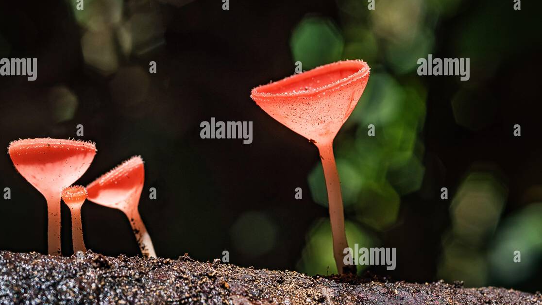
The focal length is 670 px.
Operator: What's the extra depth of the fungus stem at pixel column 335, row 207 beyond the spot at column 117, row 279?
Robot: 3.4cm
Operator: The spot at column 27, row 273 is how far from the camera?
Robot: 10.6cm
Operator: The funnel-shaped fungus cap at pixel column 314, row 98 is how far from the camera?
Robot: 12.5cm
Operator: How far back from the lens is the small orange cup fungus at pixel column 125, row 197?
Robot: 14.5cm
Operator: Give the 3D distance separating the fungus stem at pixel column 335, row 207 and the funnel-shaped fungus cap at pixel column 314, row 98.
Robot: 2.9cm
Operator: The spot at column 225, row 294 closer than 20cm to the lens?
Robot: Yes
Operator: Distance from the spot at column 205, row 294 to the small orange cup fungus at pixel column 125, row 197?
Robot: 4.1cm
